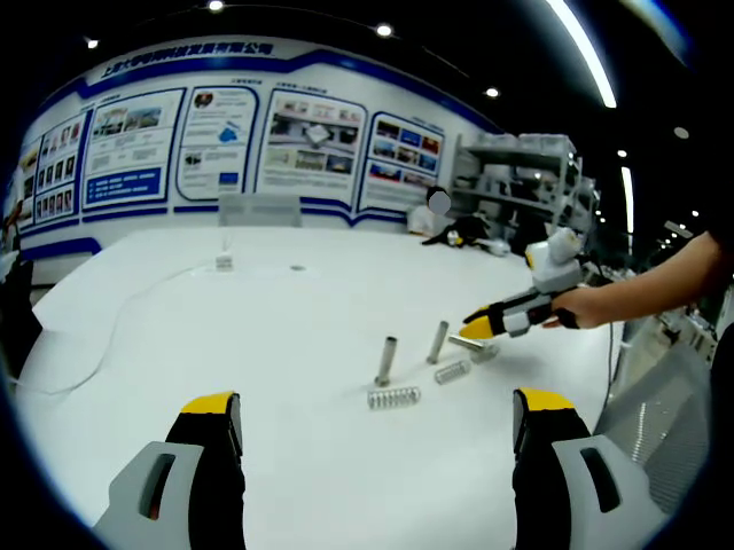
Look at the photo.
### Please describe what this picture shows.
A wide-angle view shows a large white table bearing metal pins and coil springs, with a person's arm and a yellow-tipped gripper at the right and blue-and-white display panels on the wall behind.

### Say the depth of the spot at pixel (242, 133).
62.3 in

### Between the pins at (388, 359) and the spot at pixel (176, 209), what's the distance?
90.5 in

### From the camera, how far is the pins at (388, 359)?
9.3 in

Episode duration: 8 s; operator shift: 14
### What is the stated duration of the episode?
8 seconds

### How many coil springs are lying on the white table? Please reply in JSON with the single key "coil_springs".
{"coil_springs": 2}

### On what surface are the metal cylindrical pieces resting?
The metal cylindrical pieces are resting on the white table.

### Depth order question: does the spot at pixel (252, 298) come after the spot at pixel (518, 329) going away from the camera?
yes

